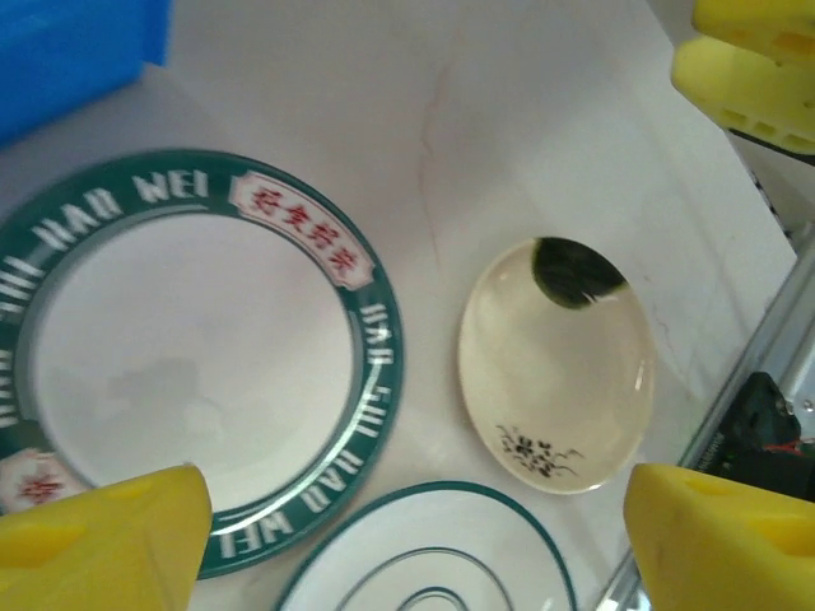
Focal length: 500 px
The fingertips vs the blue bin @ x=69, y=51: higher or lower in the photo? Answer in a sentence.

In the photo, the fingertips appear lower than the blue bin @ x=69, y=51.

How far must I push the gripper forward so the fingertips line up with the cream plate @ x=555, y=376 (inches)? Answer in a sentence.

The along-axis distance from the fingertips to the cream plate @ x=555, y=376 works out to 7.7 in.

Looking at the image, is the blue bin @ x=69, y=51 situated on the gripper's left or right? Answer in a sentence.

With respect to the fingers, the blue bin @ x=69, y=51 is located on the left.

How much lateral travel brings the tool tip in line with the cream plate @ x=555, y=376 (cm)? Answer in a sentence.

To line the gripper up with the cream plate @ x=555, y=376, it needs to move 9.0 cm to the right.

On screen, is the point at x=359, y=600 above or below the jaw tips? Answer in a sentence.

In the shot, the point at x=359, y=600 is below the jaw tips.

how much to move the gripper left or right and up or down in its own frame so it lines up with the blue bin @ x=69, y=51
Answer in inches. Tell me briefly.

You'd move 4.8 in to the left and 3.0 in up.

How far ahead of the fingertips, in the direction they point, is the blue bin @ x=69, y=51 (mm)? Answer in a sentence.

For the fingertips to be even with the blue bin @ x=69, y=51, the arm must advance 124 mm.

